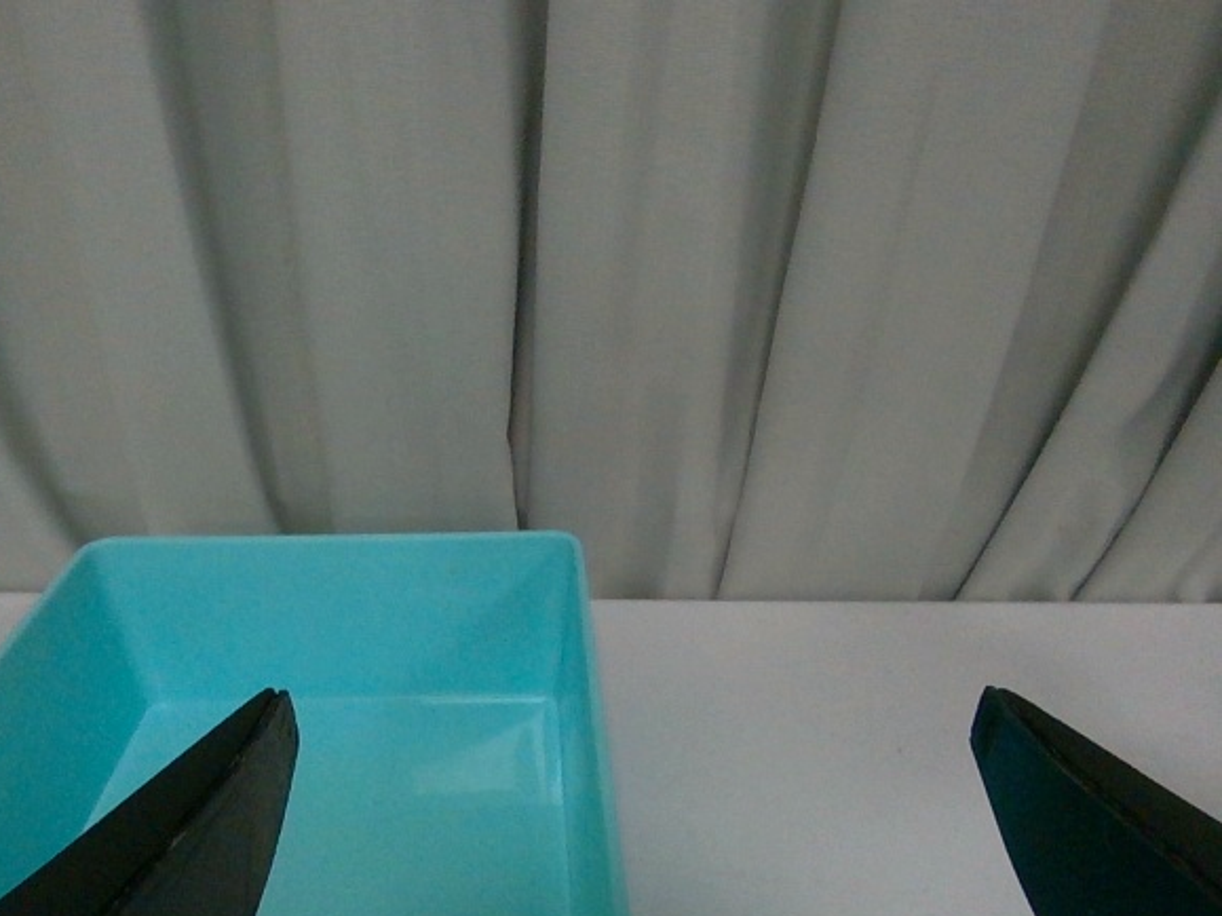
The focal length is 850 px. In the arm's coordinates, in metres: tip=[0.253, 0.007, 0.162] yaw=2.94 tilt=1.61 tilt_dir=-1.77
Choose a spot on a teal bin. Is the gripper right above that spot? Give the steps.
Teal bin: at (583, 636)
Where the gripper would land: below the image
Error right in the image: about 0.008 m
Error up in the image: about 0.196 m
Image right, in the arm's axes = (cos(yaw), sin(yaw)) = (cos(2.94), sin(2.94)) = (-0.980, 0.200)
Image up, in the arm's axes = (-sin(yaw), cos(yaw)) = (-0.200, -0.980)
Move = error right * image right + error up * image up = 0.008 * (-0.980, 0.200) + 0.196 * (-0.200, -0.980) = (-0.047, -0.190) m
New position = tip + move = (0.253, 0.007) + (-0.047, -0.190) = (0.206, -0.183) m
Distance to move = sqrt((-0.047)^2 + (-0.190)^2) = 0.196 m
Lined up (within 0.02 m)? 0.196 >= 0.02, so no
